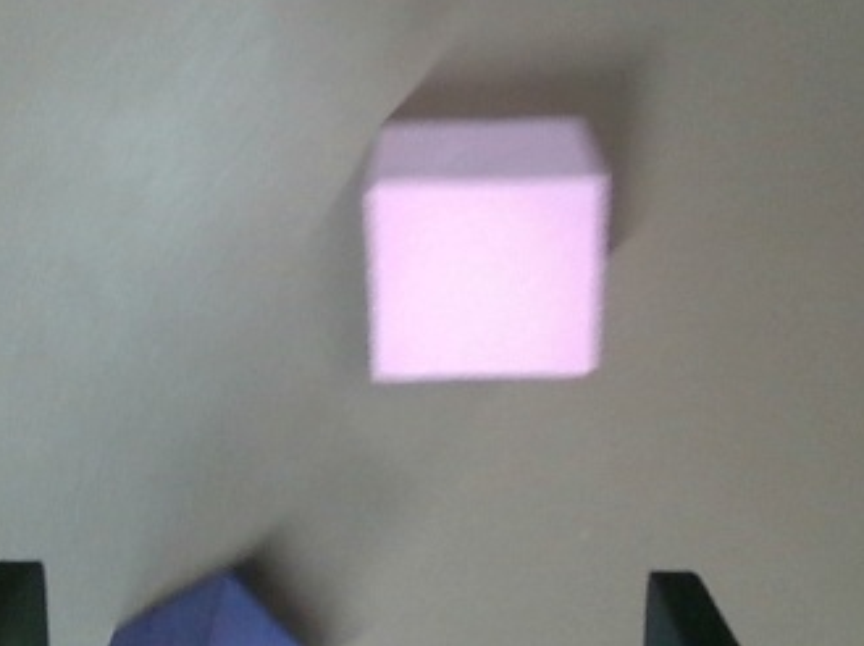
width of the loose pink block located at (481, 250) in cm? Leave out the unit.
6.6

